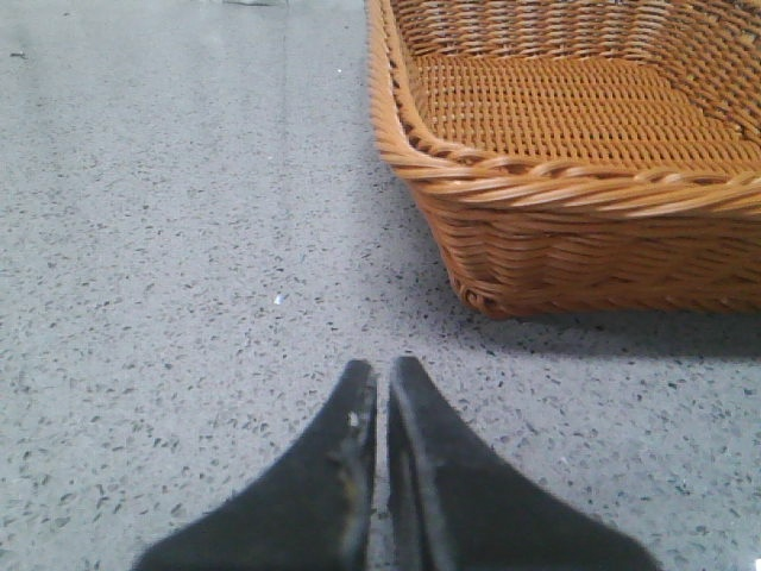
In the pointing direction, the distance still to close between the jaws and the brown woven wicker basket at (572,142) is 21.8 centimetres.
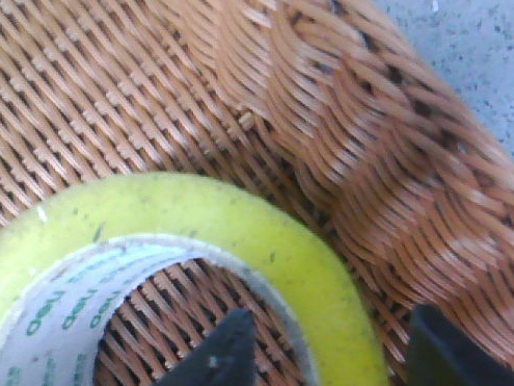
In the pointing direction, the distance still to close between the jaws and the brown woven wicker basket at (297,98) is 4.7 centimetres.
